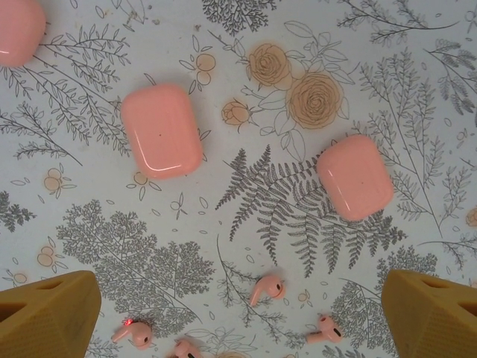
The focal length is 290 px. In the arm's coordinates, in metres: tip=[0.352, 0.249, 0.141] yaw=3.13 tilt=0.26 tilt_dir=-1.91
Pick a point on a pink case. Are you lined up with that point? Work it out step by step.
Pink case: pixel (22, 16)
Spot straight below the gripper: (225, 188)
Error right in the picture ≈ -0.113 m
Error up in the picture ≈ 0.108 m
Picture right, in the arm's axes = (cos(yaw), sin(yaw)) = (cos(3.13), sin(3.13)) = (-1.000, 0.012)
Picture up, in the arm's axes = (-sin(yaw), cos(yaw)) = (-0.012, -1.000)
Move = error right * picture right + error up * picture up = -0.113 * (-1.000, 0.012) + 0.108 * (-0.012, -1.000) = (0.112, -0.109) m
Target = tip + move = (0.352, 0.249) + (0.112, -0.109) = (0.464, 0.140) m
Distance to move = sqrt(0.112^2 + (-0.109)^2) = 0.156 m
Lined up (within 0.02 m)? 0.156 >= 0.02, so no
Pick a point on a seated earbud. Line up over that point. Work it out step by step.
Seated earbud: pixel (270, 283)
Spot straight below the gripper: (225, 188)
Error right in the picture ≈ 0.034 m
Error up in the picture ≈ -0.076 m
Picture right, in the arm's axes = (cos(yaw), sin(yaw)) = (cos(3.13), sin(3.13)) = (-1.000, 0.012)
Picture up, in the arm's axes = (-sin(yaw), cos(yaw)) = (-0.012, -1.000)
Move = error right * picture right + error up * picture up = 0.034 * (-1.000, 0.012) + (-0.076) * (-0.012, -1.000) = (-0.033, 0.076) m
Target = tip + move = (0.352, 0.249) + (-0.033, 0.076) = (0.319, 0.325) m
Distance to move = sqrt((-0.033)^2 + 0.076^2) = 0.083 m
Already lined up (within 0.02 m)? 0.083 >= 0.02, so no
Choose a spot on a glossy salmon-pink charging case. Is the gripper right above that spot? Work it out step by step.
Glossy salmon-pink charging case: pixel (352, 171)
Spot straight below the gripper: (225, 188)
Error right in the picture ≈ 0.086 m
Error up in the picture ≈ 0.015 m
Picture right, in the arm's axes = (cos(yaw), sin(yaw)) = (cos(3.13), sin(3.13)) = (-1.000, 0.012)
Picture up, in the arm's axes = (-sin(yaw), cos(yaw)) = (-0.012, -1.000)
Move = error right * picture right + error up * picture up = 0.086 * (-1.000, 0.012) + 0.015 * (-0.012, -1.000) = (-0.086, -0.014) m
Target = tip + move = (0.352, 0.249) + (-0.086, -0.014) = (0.266, 0.235) m
Distance to move = sqrt((-0.086)^2 + (-0.014)^2) = 0.087 m
Lined up (within 0.02 m)? 0.087 >= 0.02, so no
